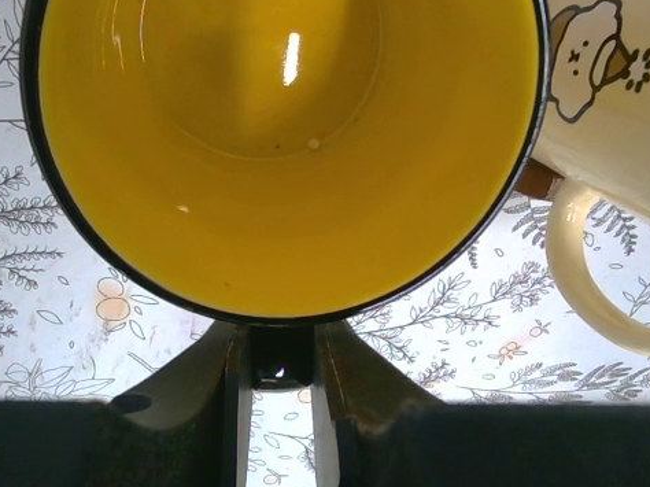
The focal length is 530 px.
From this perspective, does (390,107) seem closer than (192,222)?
No

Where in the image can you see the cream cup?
[641, 74]

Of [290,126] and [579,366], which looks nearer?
[290,126]

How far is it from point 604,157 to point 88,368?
197mm

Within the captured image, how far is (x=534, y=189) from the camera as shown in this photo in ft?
0.661

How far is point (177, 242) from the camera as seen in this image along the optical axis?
0.370 feet

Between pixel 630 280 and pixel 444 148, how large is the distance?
172 mm

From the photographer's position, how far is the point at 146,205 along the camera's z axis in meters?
0.113

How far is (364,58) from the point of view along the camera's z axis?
15.4 centimetres

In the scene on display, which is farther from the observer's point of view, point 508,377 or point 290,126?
point 508,377

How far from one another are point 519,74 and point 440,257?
0.119ft

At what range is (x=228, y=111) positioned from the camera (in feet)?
0.506

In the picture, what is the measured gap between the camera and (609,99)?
123 mm

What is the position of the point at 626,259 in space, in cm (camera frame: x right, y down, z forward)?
(13.1, 0.7, 23.9)

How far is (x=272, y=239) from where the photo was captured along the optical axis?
0.416 feet

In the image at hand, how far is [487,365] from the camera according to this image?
25.3 cm

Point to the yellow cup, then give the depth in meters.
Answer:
(287, 88), 0.158 meters

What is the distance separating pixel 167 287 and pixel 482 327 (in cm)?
17.6

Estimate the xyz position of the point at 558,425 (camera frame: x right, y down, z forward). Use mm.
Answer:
(15, 12, 35)
